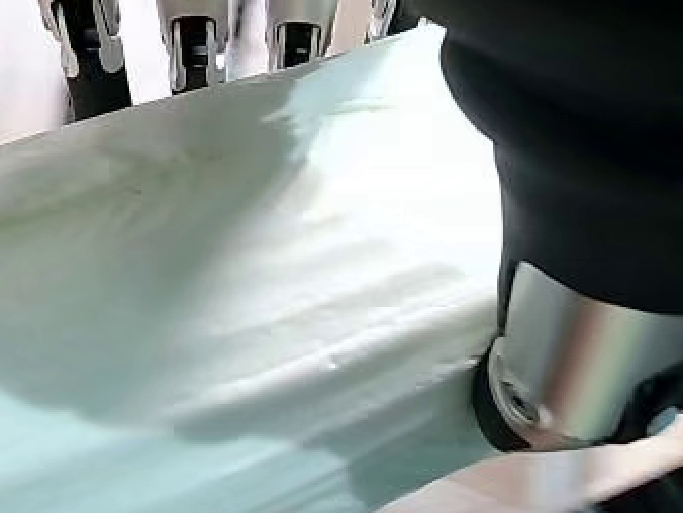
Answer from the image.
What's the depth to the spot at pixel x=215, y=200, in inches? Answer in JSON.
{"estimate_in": 4.4}

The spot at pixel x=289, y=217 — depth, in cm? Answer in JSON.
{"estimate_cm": 11.0}

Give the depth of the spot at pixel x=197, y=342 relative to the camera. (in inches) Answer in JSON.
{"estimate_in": 4.0}

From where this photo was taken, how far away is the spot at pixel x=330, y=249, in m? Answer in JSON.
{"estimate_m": 0.108}

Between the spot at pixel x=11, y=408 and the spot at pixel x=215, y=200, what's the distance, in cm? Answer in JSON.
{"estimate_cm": 4.8}

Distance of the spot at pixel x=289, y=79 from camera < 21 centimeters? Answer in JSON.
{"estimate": true}

